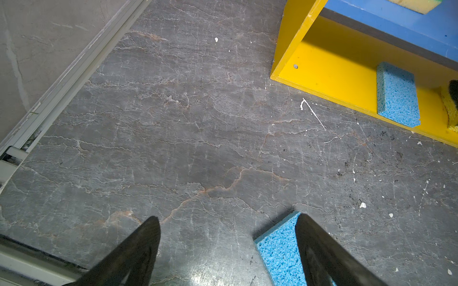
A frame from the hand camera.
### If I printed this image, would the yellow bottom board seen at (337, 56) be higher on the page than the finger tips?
yes

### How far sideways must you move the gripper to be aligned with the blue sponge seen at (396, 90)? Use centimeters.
right 33.9 cm

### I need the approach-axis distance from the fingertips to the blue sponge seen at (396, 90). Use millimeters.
approx. 256 mm

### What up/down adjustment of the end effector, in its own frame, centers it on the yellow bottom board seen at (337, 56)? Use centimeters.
up 7.7 cm

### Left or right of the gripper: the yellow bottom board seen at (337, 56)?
right

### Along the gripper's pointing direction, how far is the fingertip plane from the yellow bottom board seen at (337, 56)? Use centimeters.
approx. 30.9 cm

